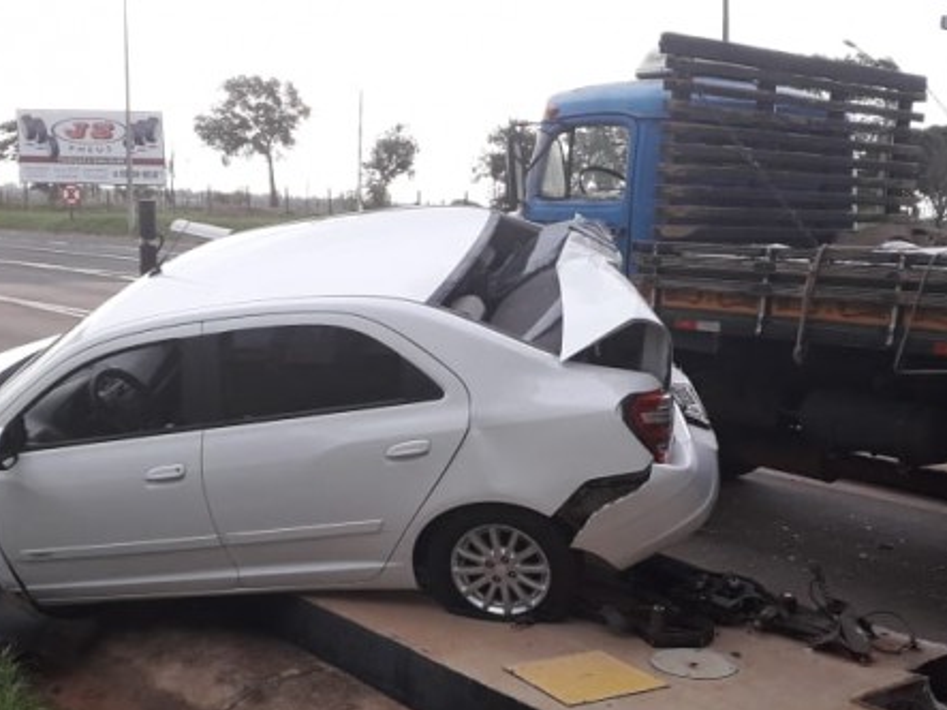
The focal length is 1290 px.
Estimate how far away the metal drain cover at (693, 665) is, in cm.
486.3
